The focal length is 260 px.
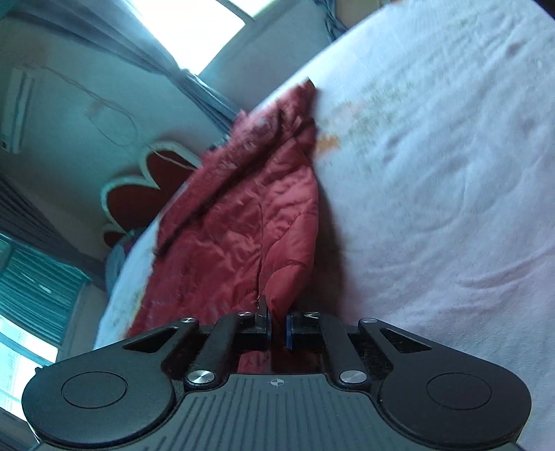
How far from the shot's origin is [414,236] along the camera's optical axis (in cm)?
16.5

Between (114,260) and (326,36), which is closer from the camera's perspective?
(326,36)

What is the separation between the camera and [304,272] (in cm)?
15.1

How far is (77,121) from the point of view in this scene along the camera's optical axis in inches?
53.78

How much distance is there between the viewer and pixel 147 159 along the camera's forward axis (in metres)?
1.65

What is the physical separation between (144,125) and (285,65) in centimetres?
102.0

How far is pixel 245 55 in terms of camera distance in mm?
1218

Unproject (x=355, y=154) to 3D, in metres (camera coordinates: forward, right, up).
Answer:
(0.252, 0.079, 0.091)

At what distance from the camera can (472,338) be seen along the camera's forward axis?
11.0cm

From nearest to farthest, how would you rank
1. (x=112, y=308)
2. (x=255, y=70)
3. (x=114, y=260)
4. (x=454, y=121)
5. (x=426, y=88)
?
(x=454, y=121), (x=426, y=88), (x=112, y=308), (x=255, y=70), (x=114, y=260)

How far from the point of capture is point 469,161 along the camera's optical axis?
0.472ft

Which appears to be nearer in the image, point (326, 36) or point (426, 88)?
point (426, 88)

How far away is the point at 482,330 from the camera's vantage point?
107 millimetres

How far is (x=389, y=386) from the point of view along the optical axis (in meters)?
0.05

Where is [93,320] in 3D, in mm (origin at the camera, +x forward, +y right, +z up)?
(1906, -1726, -725)

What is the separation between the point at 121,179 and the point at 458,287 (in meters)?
2.19

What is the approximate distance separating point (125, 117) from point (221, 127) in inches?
29.74

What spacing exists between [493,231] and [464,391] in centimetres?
12.1

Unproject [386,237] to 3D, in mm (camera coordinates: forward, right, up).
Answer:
(185, 81, 4)

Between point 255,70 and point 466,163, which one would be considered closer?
point 466,163

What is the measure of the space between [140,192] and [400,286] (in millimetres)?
2118

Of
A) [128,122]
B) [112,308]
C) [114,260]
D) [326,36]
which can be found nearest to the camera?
[112,308]

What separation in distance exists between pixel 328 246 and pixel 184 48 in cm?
163.4
